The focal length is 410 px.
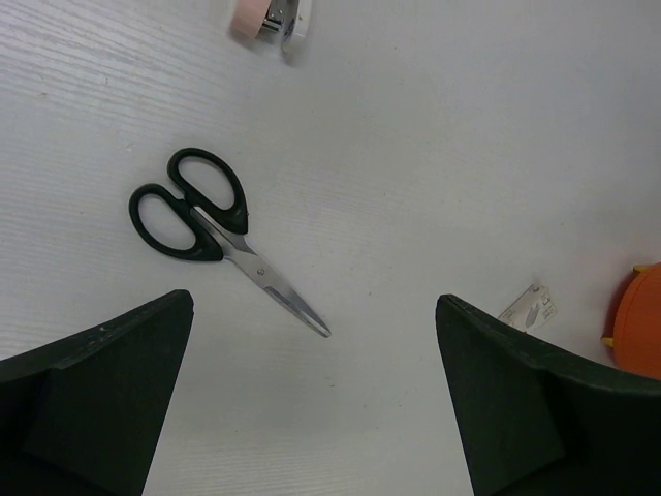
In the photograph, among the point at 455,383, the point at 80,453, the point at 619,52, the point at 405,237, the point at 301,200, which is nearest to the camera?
the point at 80,453

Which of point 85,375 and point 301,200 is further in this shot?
point 301,200

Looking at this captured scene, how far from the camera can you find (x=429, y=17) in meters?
0.293

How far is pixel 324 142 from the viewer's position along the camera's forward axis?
0.271m

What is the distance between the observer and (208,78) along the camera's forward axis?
236mm

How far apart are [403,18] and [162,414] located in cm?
29.0

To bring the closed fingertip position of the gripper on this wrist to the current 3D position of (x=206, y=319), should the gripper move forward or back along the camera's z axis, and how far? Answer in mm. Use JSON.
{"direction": "forward", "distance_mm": 104}

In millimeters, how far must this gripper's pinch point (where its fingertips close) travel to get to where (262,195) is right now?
127

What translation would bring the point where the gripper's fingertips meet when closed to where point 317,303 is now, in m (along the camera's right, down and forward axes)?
(-0.001, 0.017, 0.134)

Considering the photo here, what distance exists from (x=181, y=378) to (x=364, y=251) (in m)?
0.149

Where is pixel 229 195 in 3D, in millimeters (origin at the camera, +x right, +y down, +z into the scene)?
(-59, -36, 249)

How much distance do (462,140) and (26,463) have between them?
0.323m

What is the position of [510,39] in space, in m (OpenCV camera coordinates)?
(0.151, -0.176, 0.328)

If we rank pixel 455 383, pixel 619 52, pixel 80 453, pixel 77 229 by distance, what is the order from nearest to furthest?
pixel 80 453, pixel 455 383, pixel 77 229, pixel 619 52

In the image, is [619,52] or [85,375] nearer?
[85,375]

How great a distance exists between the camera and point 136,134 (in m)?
0.224

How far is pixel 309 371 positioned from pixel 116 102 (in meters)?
0.207

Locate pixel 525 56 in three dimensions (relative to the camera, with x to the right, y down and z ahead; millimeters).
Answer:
(167, -167, 336)

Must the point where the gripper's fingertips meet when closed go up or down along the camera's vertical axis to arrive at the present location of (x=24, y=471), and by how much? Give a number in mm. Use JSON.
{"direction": "down", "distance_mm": 21}

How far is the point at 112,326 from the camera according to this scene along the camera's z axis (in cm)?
10.6

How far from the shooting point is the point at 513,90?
0.336m

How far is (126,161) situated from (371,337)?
0.666 feet

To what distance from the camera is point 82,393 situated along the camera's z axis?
84 mm

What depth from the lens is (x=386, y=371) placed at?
31.7 centimetres

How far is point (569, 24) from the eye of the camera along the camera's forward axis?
0.353m

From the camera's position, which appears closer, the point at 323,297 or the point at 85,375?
the point at 85,375

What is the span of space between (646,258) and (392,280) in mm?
337
